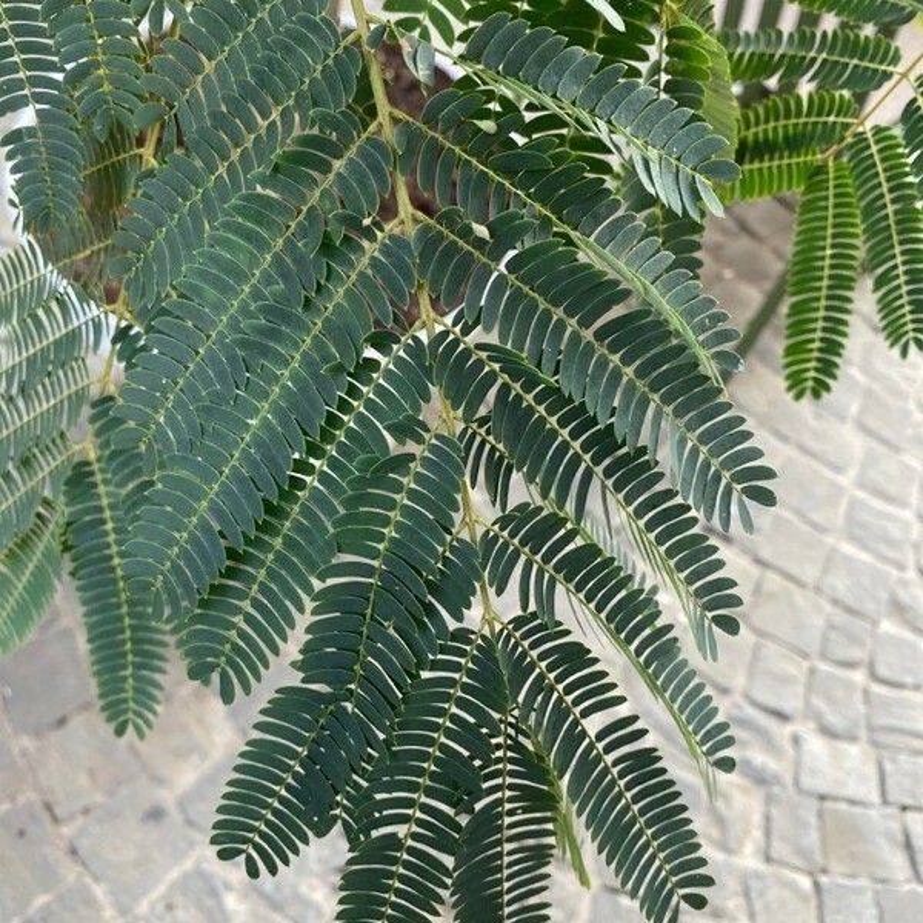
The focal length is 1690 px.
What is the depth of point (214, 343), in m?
0.466
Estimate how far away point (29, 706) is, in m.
0.923
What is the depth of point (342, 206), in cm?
47.2
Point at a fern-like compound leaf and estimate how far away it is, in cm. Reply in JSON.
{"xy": [109, 588], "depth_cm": 63.5}
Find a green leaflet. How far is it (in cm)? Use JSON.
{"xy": [597, 354], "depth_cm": 46.0}
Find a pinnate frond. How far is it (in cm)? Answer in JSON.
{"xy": [820, 282], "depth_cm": 66.2}
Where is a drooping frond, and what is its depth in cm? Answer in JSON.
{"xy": [259, 426], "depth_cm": 46.1}
